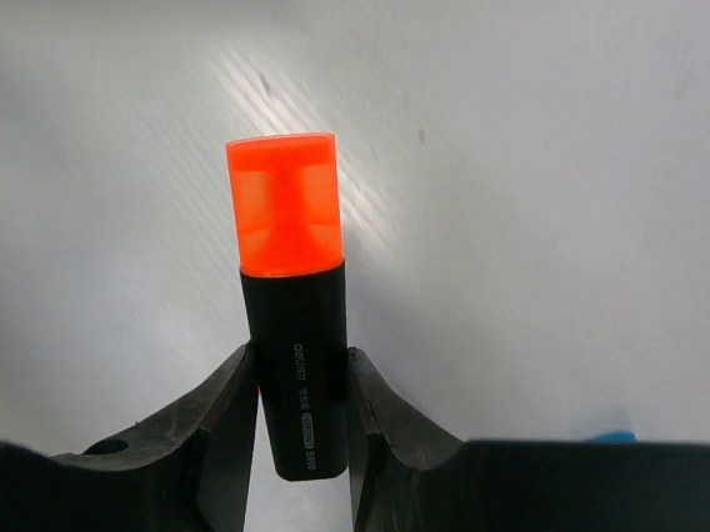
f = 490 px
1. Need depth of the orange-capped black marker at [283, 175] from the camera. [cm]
11.7 cm
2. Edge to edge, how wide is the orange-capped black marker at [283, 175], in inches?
1.1 in
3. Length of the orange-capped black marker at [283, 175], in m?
0.097 m
